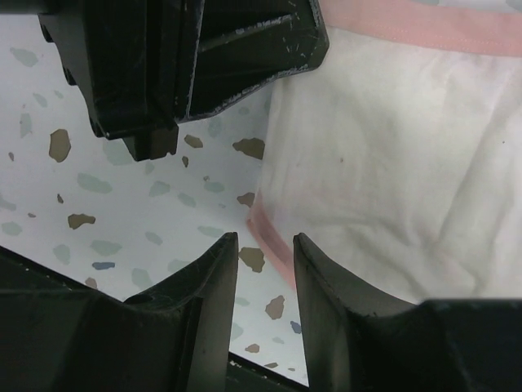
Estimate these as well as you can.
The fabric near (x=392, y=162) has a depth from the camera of 6.6 inches.
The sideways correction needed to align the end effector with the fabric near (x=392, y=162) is 2.6 inches to the right.
